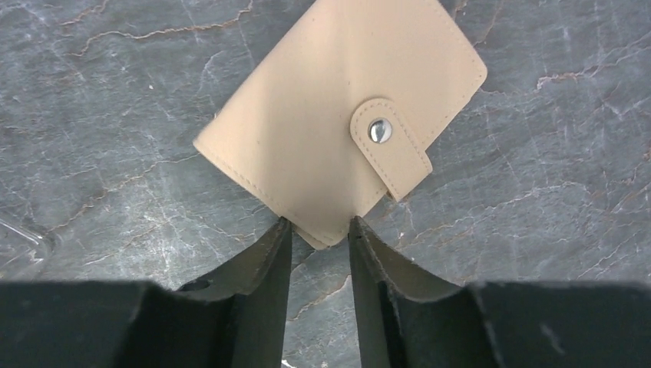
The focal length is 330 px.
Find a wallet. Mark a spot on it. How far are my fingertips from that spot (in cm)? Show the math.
Where the fingertips would meet: at (320, 222), depth ~ 15.0 cm
Wallet: at (319, 134), depth ~ 13.1 cm
Ahead = object depth - fingertip depth = 13.1 - 15.0 = -1.9 cm
Right of the fingertips ~ 0.0 cm
Down from the fingertips ~ -3.7 cm
Straight-line distance = sqrt(ahead**2 + right**2 + down**2) = sqrt((-1.9)**2 + 0.0**2 + (-3.7)**2) = 4.2 cm
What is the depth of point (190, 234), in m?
0.148
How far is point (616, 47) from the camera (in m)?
0.166
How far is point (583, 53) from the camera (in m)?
0.163
